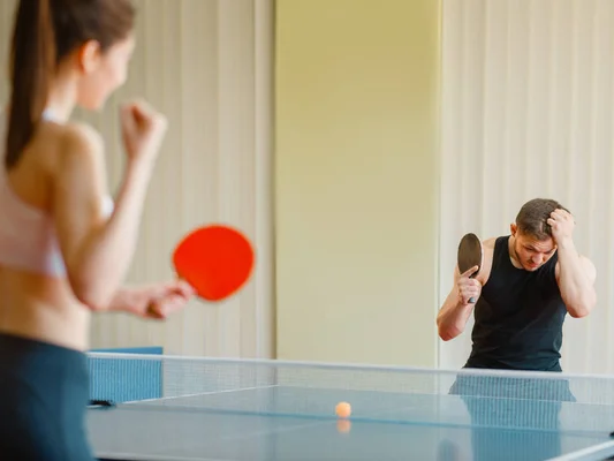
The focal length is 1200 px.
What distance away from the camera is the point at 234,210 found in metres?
7.05

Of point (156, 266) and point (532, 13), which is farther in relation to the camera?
point (156, 266)

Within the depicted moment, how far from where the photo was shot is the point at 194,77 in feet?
23.5

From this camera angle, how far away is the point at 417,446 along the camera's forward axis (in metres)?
3.02

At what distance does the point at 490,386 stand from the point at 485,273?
680 millimetres

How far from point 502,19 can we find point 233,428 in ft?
11.6

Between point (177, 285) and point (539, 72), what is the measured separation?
15.0 ft

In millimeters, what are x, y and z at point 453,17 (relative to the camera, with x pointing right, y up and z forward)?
(779, 1132, 6396)

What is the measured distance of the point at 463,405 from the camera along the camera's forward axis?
387 centimetres

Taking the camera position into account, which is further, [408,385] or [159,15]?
[159,15]

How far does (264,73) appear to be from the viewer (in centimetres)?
695

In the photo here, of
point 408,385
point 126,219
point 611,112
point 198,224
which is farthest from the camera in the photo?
point 198,224

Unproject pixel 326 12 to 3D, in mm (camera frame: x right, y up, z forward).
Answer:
(109, 1210, 6657)

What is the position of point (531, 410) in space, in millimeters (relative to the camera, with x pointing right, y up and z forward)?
(674, -541, 3607)

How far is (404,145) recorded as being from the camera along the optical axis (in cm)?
649

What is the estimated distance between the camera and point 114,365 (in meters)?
4.68

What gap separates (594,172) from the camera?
6082 millimetres

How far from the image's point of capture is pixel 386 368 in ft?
13.0

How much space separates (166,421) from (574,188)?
10.5 ft

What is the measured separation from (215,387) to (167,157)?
2.69 metres

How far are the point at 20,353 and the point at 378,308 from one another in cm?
502

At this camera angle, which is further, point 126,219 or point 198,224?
point 198,224

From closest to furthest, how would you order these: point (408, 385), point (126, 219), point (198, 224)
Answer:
1. point (126, 219)
2. point (408, 385)
3. point (198, 224)
